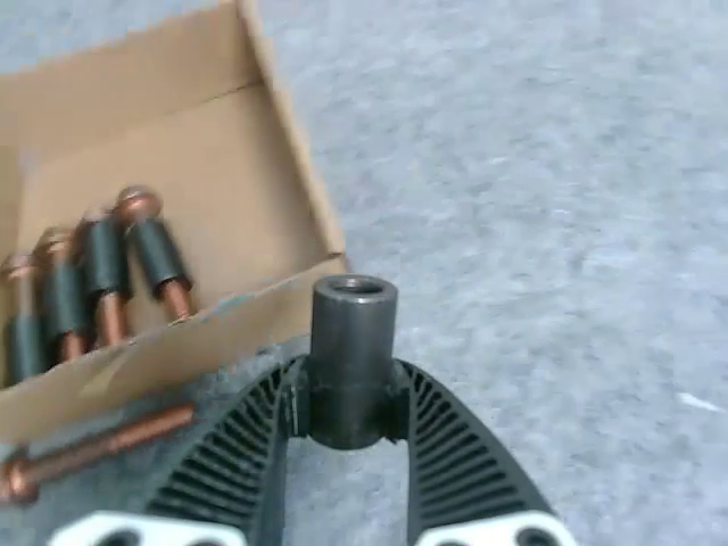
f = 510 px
[request] Let me check the distance from the dark metal cylindrical sleeve @ [349, 364] to the cardboard box @ [178, 108]. (Unit: inches)
[reply] 9
[request] What's farther from the viewpoint: the dark metal cylindrical sleeve @ [349, 364] or the cardboard box @ [178, 108]?
[reply] cardboard box
